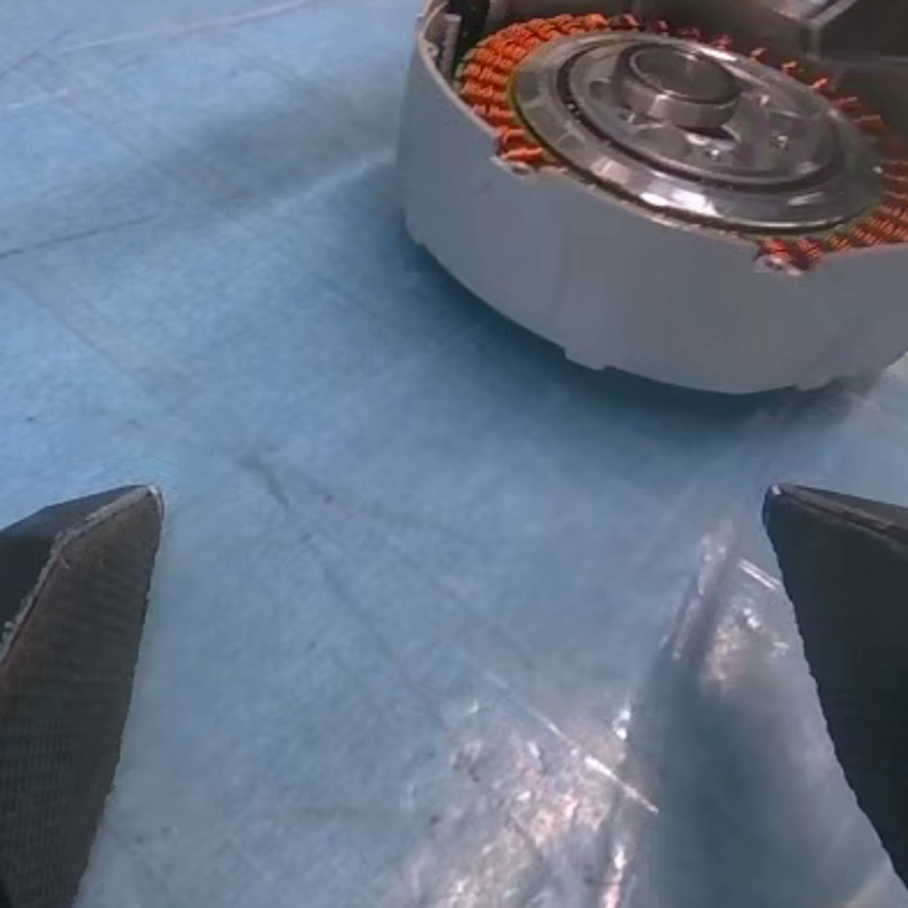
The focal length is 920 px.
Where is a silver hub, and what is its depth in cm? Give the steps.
Position in the image: (678, 123)
Opposite edges: (513, 77), (879, 185)
Size in pixels = √((879 - 513)² + (185 - 77)²) = 382 px
Real size ≈ 5.8 cm
Depth = focal length · real size / size in pixels = 920 · 5.8 / 382 = 14.0 cm
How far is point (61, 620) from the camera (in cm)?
7.6
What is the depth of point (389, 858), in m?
0.094
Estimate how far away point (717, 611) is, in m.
0.119
